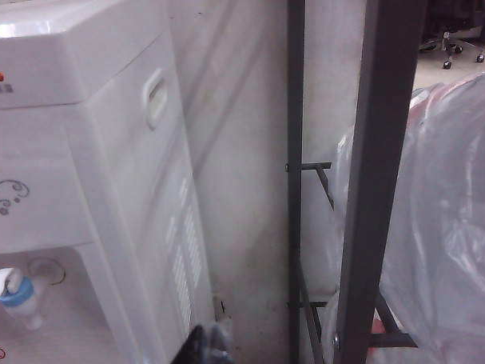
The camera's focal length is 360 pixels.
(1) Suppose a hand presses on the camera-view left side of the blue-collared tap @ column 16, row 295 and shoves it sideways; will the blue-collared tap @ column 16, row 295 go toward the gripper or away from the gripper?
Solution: Toward the gripper
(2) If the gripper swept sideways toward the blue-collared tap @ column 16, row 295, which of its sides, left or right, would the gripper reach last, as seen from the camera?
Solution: Left
